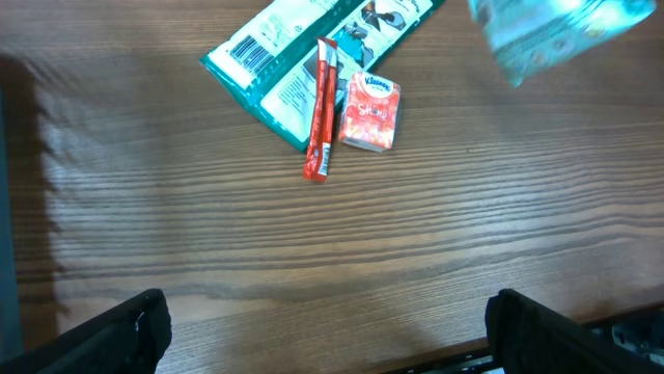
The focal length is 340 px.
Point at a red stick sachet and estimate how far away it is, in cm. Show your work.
Pixel: (316, 161)
Edges: (314, 180), (330, 41)
Size in the image = sqrt((330 - 314)**2 + (180 - 41)**2) = 140 px
Real size ~ 14.9 cm
Depth = focal length * real size / size in the image = 340 * 14.9 / 140 = 36.2 cm
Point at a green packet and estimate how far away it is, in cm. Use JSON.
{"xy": [261, 63], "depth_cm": 34.5}
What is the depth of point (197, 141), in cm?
33.9
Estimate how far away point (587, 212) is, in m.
0.41
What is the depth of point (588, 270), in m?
0.40
